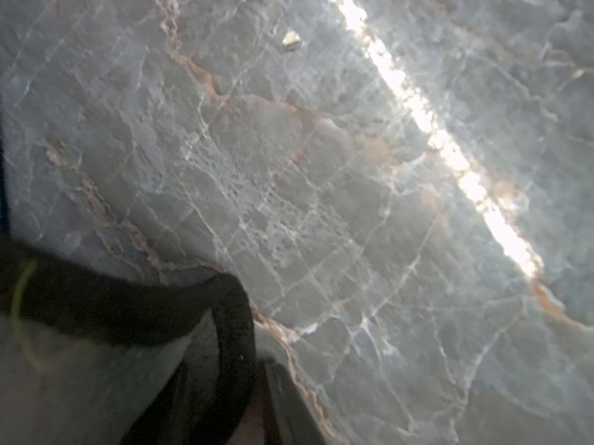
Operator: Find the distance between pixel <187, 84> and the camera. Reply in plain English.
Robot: The camera is 8.8 cm from pixel <187, 84>.
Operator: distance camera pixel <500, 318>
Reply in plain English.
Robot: Around 10.2 cm.
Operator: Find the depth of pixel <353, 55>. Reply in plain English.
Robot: I'd estimate 9.0 cm.
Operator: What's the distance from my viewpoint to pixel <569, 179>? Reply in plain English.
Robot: 9.8 cm from the camera.
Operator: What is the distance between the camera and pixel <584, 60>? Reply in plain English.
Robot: The camera is 9.4 cm from pixel <584, 60>.
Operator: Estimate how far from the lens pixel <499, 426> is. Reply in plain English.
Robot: 10.7 cm, roughly.
